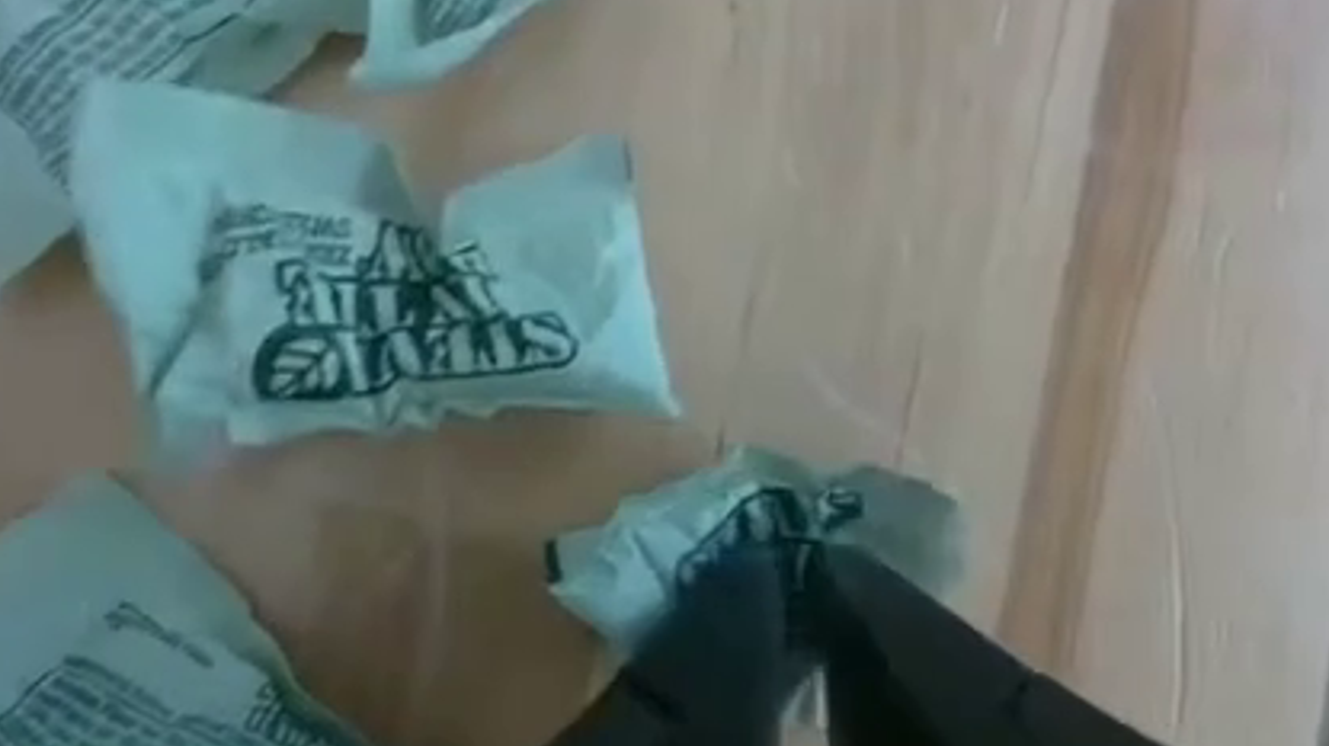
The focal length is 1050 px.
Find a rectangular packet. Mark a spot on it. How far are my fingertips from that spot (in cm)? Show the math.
Where the fingertips would meet: pixel (819, 604), depth ≈ 10.9 cm
Rectangular packet: pixel (325, 312), depth ≈ 8.9 cm
Ahead = object depth − fingertip depth = 8.9 − 10.9 = -2.0 cm
Right of the fingertips ≈ -4.4 cm
Down from the fingertips ≈ -2.8 cm
Straight-line distance = √(ahead² + right² + down²) = √((-2.0)² + (-4.4)² + (-2.8)²) = 5.6 cm
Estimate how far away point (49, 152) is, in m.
0.10
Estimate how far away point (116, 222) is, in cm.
8.3
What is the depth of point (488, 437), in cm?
10.6
